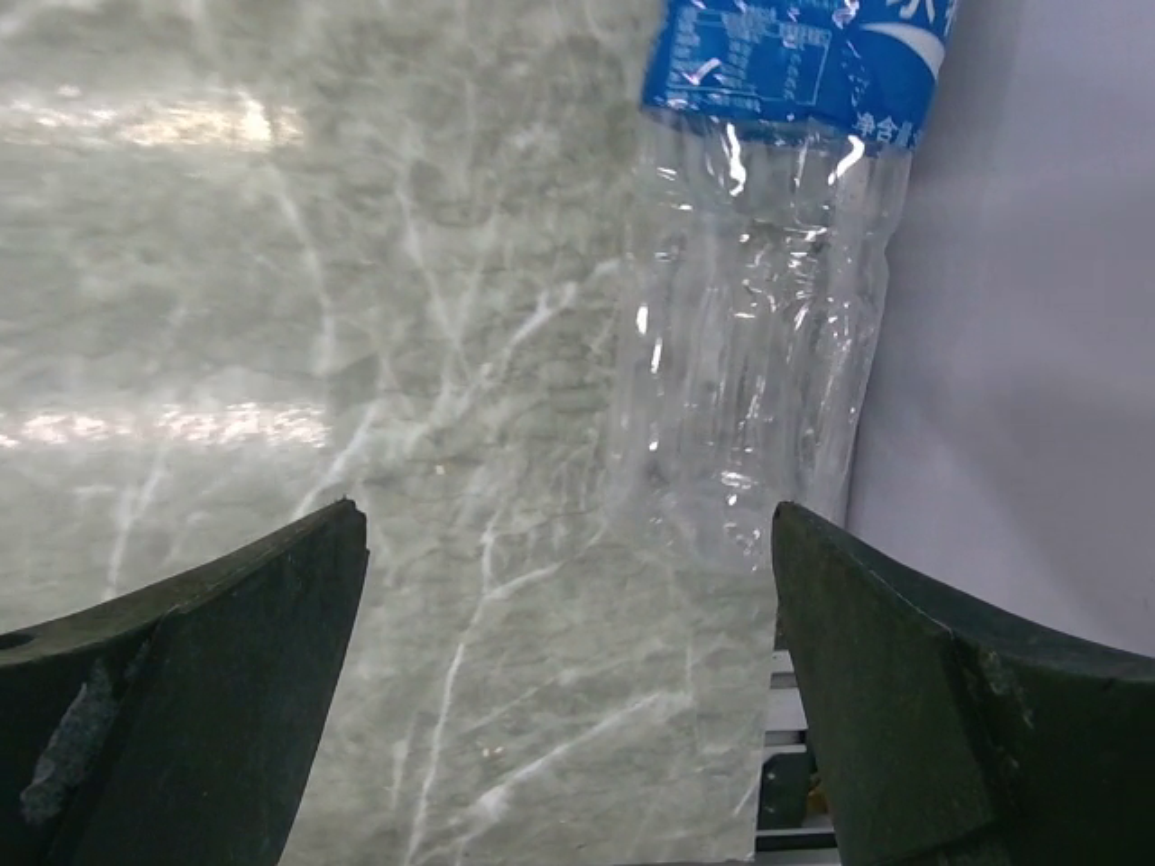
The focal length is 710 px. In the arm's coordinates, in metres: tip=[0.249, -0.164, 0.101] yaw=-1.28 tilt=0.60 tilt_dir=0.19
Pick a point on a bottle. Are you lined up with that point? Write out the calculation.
Bottle: pixel (784, 107)
Going straight down, the gripper lands at: (561, 408)
Offset right in the picture ≈ 0.054 m
Offset up in the picture ≈ 0.086 m
Picture right, in the arm's axes = (cos(yaw), sin(yaw)) = (cos(-1.28), sin(-1.28)) = (0.287, -0.958)
Picture up, in the arm's axes = (-sin(yaw), cos(yaw)) = (0.958, 0.287)
Move = offset right × picture right + offset up × picture up = 0.054 × (0.287, -0.958) + 0.086 × (0.958, 0.287) = (0.098, -0.027) m
New position = tip + move = (0.249, -0.164) + (0.098, -0.027) = (0.347, -0.191) m
Distance to move = √(0.098² + (-0.027)²) = 0.102 m
Lined up (within 0.02 m)? 0.102 ≥ 0.02, so no
